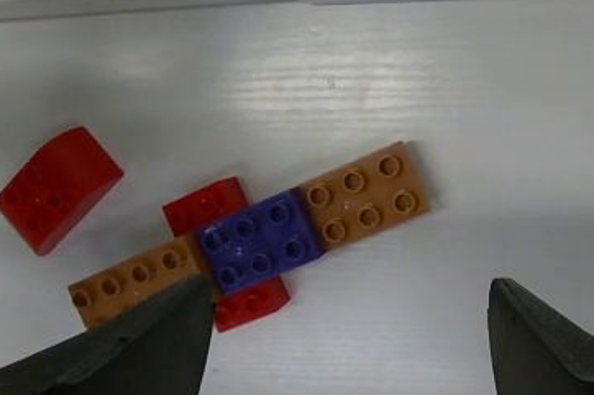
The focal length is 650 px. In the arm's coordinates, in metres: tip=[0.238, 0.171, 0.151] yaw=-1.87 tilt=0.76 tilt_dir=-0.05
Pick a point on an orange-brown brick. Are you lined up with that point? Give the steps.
Orange-brown brick: pixel (378, 190)
Spot straight below the gripper: (435, 212)
Gap right in the picture ≈ -0.020 m
Gap up in the picture ≈ 0.011 m
Picture right, in the arm's axes = (cos(yaw), sin(yaw)) = (cos(-1.87), sin(-1.87)) = (-0.295, -0.956)
Picture up, in the arm's axes = (-sin(yaw), cos(yaw)) = (0.956, -0.295)
Move = gap right × picture right + gap up × picture up = -0.020 × (-0.295, -0.956) + 0.011 × (0.956, -0.295) = (0.016, 0.016) m
Goal = tip + move = (0.238, 0.171) + (0.016, 0.016) = (0.254, 0.187) m
Distance to move = √(0.016² + 0.016²) = 0.023 m
Lined up (within 0.02 m)? 0.023 ≥ 0.02, so no
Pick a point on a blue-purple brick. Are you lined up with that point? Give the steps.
Blue-purple brick: pixel (265, 240)
Spot straight below the gripper: (435, 212)
Gap right in the picture ≈ -0.066 m
Gap up in the picture ≈ -0.010 m
Picture right, in the arm's axes = (cos(yaw), sin(yaw)) = (cos(-1.87), sin(-1.87)) = (-0.295, -0.956)
Picture up, in the arm's axes = (-sin(yaw), cos(yaw)) = (0.956, -0.295)
Move = gap right × picture right + gap up × picture up = -0.066 × (-0.295, -0.956) + (-0.010) × (0.956, -0.295) = (0.010, 0.066) m
Goal = tip + move = (0.238, 0.171) + (0.010, 0.066) = (0.248, 0.237) m
Distance to move = √(0.010² + 0.066²) = 0.067 m
Lined up (within 0.02 m)? 0.067 ≥ 0.02, so no
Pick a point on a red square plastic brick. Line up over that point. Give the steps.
Red square plastic brick: pixel (71, 172)
Spot straight below the gripper: (435, 212)
Gap right in the picture ≈ -0.165 m
Gap up in the picture ≈ 0.016 m
Picture right, in the arm's axes = (cos(yaw), sin(yaw)) = (cos(-1.87), sin(-1.87)) = (-0.295, -0.956)
Picture up, in the arm's axes = (-sin(yaw), cos(yaw)) = (0.956, -0.295)
Move = gap right × picture right + gap up × picture up = -0.165 × (-0.295, -0.956) + 0.016 × (0.956, -0.295) = (0.064, 0.153) m
Goal = tip + move = (0.238, 0.171) + (0.064, 0.153) = (0.302, 0.324) m
Distance to move = √(0.064² + 0.153²) = 0.166 m
Lined up before the move (within 0.02 m)? 0.166 ≥ 0.02, so no
